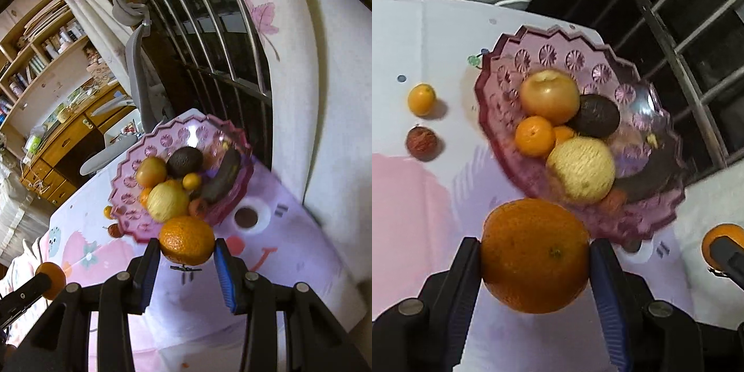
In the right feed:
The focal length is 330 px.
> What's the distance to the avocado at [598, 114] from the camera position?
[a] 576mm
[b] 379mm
[b]
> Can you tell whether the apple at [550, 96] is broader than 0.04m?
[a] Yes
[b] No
[a]
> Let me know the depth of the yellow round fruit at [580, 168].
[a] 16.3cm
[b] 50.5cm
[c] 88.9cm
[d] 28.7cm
[d]
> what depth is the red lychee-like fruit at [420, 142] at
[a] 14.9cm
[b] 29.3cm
[b]
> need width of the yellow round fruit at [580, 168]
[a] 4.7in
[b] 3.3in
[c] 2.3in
[c]
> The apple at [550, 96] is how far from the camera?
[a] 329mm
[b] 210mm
[a]
